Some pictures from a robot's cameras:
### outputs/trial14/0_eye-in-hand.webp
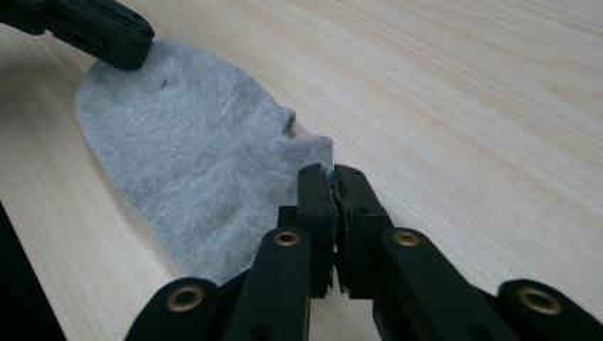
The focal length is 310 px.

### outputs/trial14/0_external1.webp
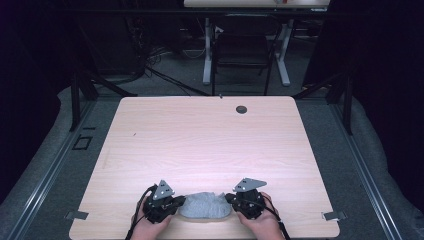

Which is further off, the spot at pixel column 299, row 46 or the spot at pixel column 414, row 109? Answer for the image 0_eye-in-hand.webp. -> The spot at pixel column 299, row 46.
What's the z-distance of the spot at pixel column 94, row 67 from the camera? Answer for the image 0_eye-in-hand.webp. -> 17.5 cm.
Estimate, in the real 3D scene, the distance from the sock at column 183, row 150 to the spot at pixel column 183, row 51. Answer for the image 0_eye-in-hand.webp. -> 5.8 cm.
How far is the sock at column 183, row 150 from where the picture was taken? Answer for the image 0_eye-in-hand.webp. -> 15.3 cm.
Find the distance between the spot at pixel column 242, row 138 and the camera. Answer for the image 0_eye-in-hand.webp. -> 14.6 cm.
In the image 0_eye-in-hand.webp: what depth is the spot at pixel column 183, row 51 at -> 17.0 cm.
